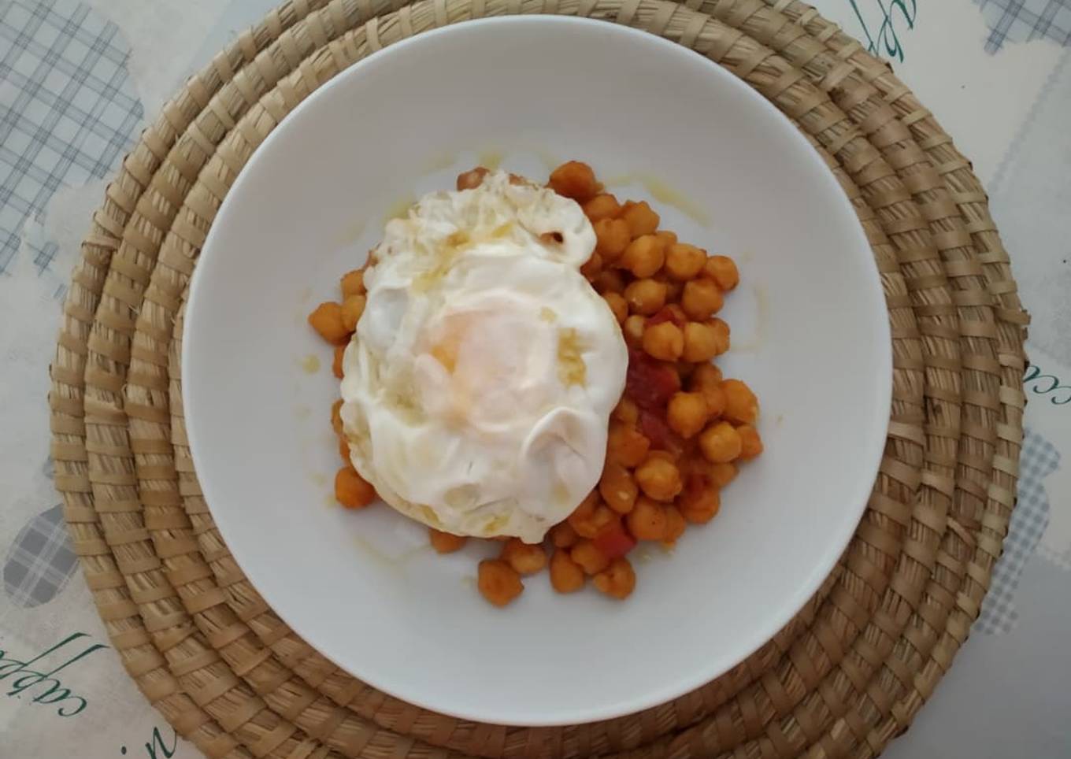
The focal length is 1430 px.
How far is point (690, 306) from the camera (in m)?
0.462
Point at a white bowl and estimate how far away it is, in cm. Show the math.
Location: (707, 204)
Endpoints: (359, 675), (713, 64)
Apparent span = √((713 − 359)² + (675 − 64)²) = 706 px
Real span ≈ 22.7 cm
Distance = focal length × real span / apparent span = 1430 × 22.7 / 706 = 46.0 cm
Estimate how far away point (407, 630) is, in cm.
46.0
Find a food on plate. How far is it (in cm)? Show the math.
Location: (537, 377)
Endpoints: (369, 255), (717, 509)
Apparent span = √((717 − 369)² + (509 − 255)²) = 431 px
Real span ≈ 13.3 cm
Distance = focal length × real span / apparent span = 1430 × 13.3 / 431 = 44.1 cm
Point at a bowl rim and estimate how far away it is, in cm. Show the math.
Location: (835, 538)
Endpoints: (304, 100), (786, 624)
Apparent span = √((786 − 304)² + (624 − 100)²) = 712 px
Real span ≈ 22.1 cm
Distance = focal length × real span / apparent span = 1430 × 22.1 / 712 = 44.4 cm
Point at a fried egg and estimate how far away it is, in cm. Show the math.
Location: (483, 362)
Endpoints: (473, 535), (496, 172)
Apparent span = √((496 − 473)² + (535 − 172)²) = 364 px
Real span ≈ 10.9 cm
Distance = focal length × real span / apparent span = 1430 × 10.9 / 364 = 42.8 cm
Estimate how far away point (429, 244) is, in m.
0.444
